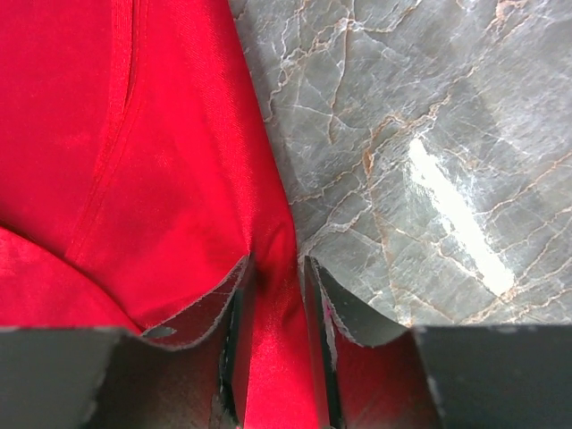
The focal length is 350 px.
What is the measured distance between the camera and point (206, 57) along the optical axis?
0.139 metres

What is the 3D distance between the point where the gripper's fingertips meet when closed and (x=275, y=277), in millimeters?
14

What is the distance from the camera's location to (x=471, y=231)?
0.143 metres

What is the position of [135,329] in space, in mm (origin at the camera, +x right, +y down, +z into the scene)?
(-81, 62, 190)

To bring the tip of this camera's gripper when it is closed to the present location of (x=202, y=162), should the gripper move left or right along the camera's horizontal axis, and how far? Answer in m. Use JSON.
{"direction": "left", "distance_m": 0.034}

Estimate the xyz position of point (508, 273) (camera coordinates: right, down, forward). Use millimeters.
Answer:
(93, 24, 144)

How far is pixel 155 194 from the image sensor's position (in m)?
0.168

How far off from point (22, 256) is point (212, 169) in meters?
0.131

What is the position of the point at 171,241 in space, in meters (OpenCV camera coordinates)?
(-0.056, 0.013, 0.173)

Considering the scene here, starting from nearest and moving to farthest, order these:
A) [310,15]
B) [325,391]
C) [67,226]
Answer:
[325,391] → [310,15] → [67,226]

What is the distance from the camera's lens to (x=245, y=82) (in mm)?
144

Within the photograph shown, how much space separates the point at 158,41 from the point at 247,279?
0.351 ft

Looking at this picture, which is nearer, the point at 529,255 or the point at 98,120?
the point at 529,255

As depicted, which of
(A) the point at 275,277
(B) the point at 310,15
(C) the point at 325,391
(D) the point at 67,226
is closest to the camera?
(C) the point at 325,391

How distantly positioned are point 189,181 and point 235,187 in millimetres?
25

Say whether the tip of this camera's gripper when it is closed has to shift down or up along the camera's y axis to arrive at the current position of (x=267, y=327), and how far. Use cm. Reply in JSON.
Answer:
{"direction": "down", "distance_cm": 3.3}

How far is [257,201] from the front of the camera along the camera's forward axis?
0.151 metres

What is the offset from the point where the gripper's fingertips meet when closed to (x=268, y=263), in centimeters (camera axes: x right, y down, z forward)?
(-0.5, 0.1, 1.0)

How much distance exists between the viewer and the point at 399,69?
133 millimetres

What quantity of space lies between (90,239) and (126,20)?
10.8 centimetres

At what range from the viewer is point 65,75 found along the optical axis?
6.41 inches

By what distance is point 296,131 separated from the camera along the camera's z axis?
0.149m

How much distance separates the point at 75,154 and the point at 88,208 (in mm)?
28

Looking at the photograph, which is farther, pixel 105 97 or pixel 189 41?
pixel 105 97

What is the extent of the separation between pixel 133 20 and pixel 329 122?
0.308 feet

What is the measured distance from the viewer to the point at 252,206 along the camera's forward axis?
0.152 meters
